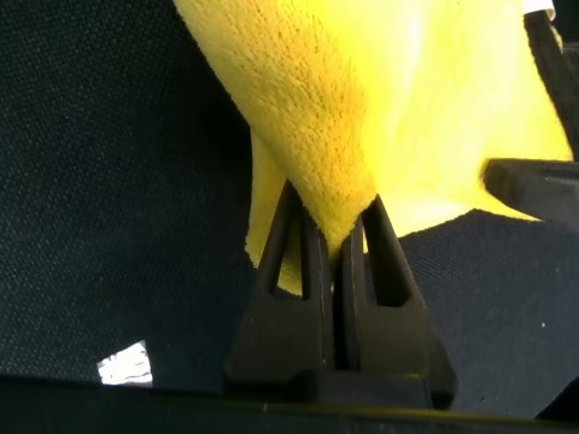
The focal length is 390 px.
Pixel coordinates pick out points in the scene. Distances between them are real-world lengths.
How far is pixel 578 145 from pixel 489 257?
0.104 metres

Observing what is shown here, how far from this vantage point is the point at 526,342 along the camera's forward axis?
0.265 metres

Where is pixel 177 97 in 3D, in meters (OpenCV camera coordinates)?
(-0.037, -0.039, 0.126)

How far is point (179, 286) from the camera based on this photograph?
0.140 m

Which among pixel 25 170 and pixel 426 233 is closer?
pixel 25 170

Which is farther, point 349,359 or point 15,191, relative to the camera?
point 15,191

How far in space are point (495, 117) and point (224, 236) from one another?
102mm

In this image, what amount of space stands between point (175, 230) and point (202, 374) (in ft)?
0.196

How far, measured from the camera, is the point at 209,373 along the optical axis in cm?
15.4

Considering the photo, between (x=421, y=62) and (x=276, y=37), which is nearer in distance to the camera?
(x=276, y=37)

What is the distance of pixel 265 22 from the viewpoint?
9.8cm

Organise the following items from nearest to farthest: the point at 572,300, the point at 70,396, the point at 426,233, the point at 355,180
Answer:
the point at 70,396 < the point at 355,180 < the point at 426,233 < the point at 572,300

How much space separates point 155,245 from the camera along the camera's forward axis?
0.133 metres

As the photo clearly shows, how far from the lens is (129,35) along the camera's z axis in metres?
0.116

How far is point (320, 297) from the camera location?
0.097 meters

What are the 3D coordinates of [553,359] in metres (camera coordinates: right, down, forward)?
(0.193, 0.104, 0.287)

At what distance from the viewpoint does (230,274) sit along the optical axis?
0.488 feet

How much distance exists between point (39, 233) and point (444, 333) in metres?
0.202

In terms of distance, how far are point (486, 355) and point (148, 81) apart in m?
0.244

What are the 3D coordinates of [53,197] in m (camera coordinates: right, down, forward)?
(-0.071, -0.006, 0.115)

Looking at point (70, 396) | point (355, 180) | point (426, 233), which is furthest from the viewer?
point (426, 233)

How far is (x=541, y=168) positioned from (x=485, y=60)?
0.134 ft

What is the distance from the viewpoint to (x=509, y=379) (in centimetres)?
26.4
